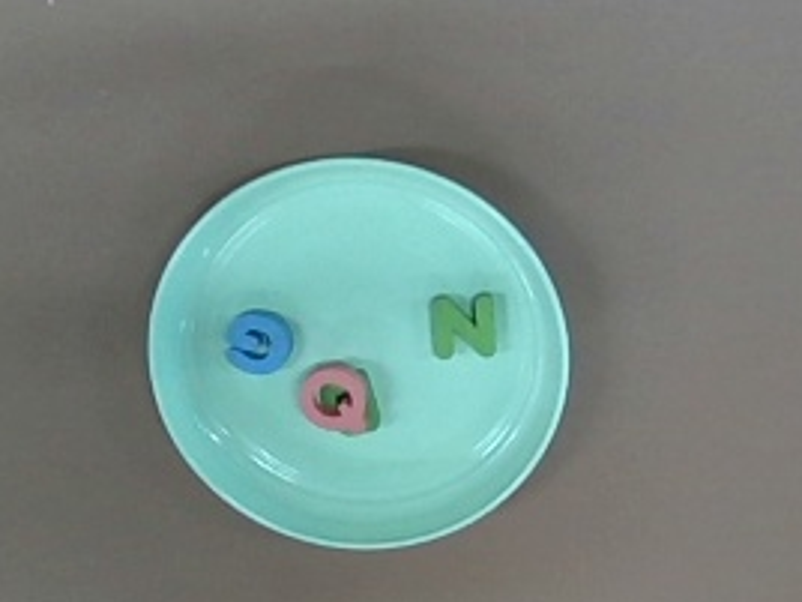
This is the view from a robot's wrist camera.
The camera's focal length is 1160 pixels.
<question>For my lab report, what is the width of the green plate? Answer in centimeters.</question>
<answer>I'd put it at 19.7 cm.</answer>
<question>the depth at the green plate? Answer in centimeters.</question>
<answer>It's roughly 55.3 cm from the lens.</answer>
